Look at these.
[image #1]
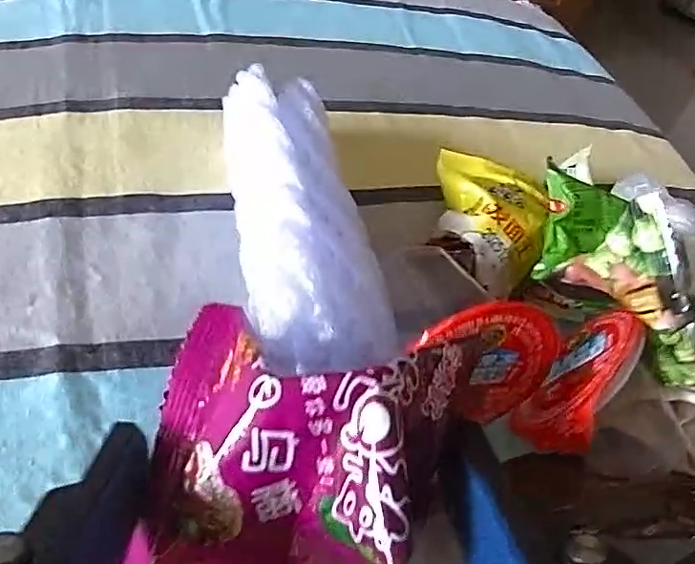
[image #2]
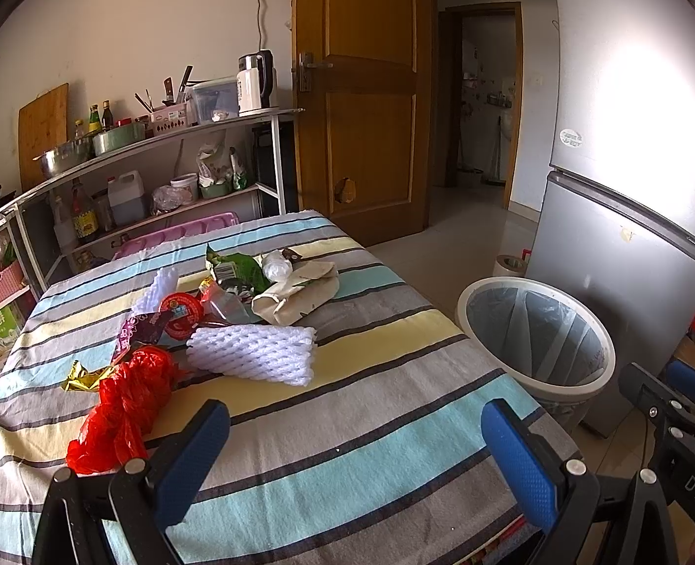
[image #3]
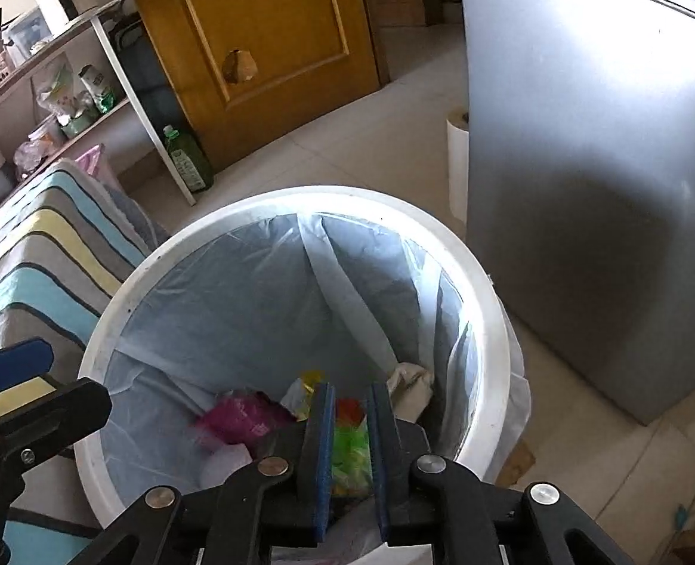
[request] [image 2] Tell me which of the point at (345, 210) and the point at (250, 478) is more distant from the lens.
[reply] The point at (345, 210) is farther.
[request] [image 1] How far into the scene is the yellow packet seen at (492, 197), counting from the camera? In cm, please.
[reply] 17.8 cm from the camera.
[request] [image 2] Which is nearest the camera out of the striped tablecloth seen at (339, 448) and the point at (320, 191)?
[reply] I'd say the striped tablecloth seen at (339, 448).
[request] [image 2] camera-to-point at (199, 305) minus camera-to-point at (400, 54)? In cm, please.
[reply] Something like -89.2 cm.
